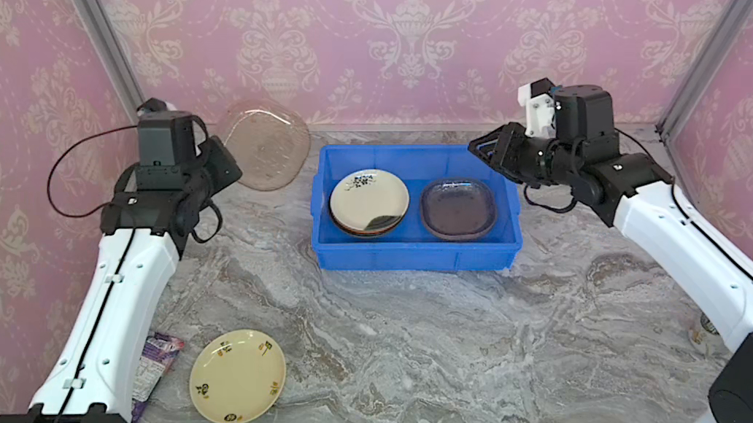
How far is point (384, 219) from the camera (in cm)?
103.2
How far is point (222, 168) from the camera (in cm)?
72.5
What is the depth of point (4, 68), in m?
0.804
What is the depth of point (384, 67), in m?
1.149
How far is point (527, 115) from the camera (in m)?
0.757
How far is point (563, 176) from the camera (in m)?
0.686
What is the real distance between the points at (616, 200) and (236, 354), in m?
0.640
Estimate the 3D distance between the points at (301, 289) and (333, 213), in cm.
15.6
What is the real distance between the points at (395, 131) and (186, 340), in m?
0.617
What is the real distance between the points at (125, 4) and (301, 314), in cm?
67.6
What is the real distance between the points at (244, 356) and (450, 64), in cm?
69.4
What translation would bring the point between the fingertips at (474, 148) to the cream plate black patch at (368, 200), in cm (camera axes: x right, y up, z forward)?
-16.7, -9.0, 23.1
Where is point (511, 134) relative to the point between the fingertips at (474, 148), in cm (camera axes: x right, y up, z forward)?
3.1, 1.2, -10.7
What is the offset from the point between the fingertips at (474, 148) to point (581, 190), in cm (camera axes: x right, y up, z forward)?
8.6, -6.1, -21.0
